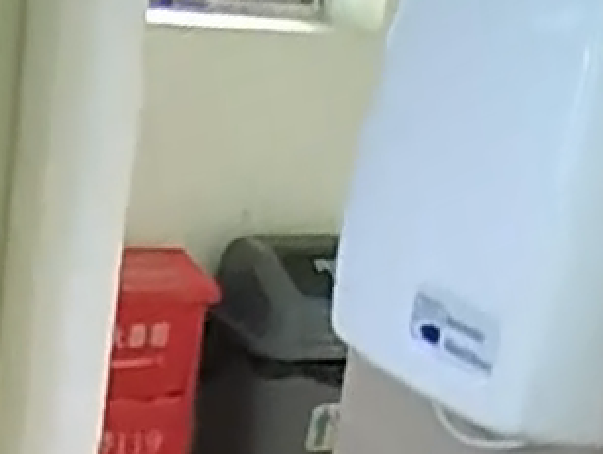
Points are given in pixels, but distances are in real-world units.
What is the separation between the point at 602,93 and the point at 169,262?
5.859 feet

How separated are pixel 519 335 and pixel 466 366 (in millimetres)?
30

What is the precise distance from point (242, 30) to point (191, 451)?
0.871 metres

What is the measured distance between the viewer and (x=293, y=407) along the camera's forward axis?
7.908ft

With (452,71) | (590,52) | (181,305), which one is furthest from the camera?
(181,305)

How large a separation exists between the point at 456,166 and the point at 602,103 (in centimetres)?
8.7

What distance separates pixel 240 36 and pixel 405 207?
6.758 ft

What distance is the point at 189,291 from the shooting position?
2411mm

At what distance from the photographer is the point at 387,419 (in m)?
1.014

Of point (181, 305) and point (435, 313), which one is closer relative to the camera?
point (435, 313)

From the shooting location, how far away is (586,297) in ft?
2.214

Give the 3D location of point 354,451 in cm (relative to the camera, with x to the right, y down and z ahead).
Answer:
(4.0, 16.8, 103.0)

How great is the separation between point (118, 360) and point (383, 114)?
1.659 meters

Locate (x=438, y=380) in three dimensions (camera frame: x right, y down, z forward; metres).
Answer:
(0.069, 0.077, 0.698)

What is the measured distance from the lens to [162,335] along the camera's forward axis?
7.851ft

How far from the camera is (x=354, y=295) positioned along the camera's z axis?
0.774 metres

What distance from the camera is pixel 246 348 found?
2.375 m

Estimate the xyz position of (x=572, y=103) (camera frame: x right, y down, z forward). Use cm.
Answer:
(12.8, -5.9, 66.8)

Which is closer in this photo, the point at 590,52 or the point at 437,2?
the point at 590,52

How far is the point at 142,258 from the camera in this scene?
2.382 m

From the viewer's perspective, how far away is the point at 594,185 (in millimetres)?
667

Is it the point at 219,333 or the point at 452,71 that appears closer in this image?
the point at 452,71

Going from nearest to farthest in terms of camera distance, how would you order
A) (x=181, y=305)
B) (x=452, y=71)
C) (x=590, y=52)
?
(x=590, y=52) < (x=452, y=71) < (x=181, y=305)
